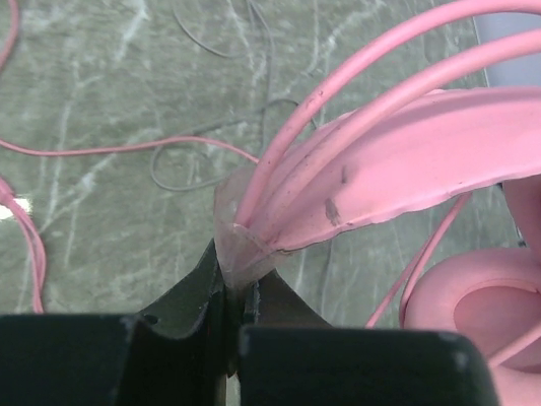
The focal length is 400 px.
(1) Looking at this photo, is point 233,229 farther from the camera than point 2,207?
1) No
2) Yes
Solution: 1)
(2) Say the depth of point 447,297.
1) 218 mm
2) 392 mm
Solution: 1)
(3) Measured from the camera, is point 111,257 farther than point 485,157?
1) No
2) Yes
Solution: 2)
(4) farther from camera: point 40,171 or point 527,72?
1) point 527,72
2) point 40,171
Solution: 1)
